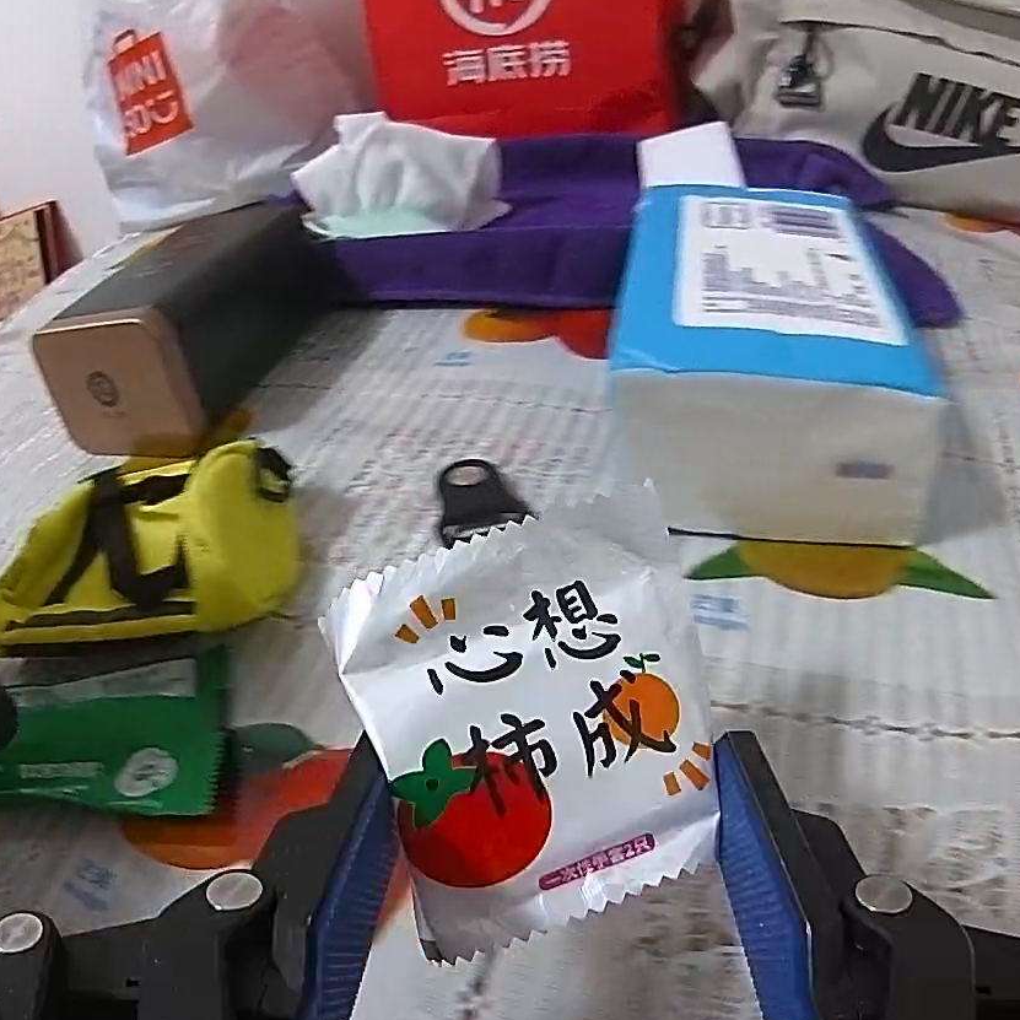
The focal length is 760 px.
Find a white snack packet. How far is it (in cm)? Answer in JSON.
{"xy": [533, 728], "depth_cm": 10.8}
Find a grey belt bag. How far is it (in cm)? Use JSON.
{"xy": [938, 90], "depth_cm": 37.8}
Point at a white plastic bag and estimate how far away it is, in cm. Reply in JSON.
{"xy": [177, 53], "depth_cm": 41.5}
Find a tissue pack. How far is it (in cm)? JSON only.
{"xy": [398, 182], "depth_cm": 38.0}
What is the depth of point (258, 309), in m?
0.297
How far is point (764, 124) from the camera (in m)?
0.444
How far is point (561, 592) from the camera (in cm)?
11.6
